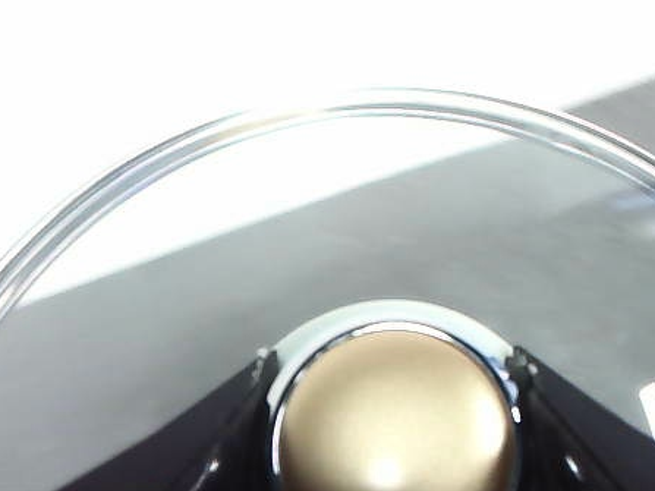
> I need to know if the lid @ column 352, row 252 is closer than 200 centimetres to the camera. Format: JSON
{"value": true}
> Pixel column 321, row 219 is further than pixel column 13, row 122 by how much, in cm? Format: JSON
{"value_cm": 15.2}
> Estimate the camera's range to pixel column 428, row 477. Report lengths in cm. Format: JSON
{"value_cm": 9.5}
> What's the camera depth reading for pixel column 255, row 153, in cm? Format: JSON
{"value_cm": 76.0}
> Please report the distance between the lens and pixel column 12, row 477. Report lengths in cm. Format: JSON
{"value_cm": 58.7}
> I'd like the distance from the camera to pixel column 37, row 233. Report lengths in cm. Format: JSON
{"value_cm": 19.2}
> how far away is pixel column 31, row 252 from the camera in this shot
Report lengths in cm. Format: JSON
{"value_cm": 19.0}
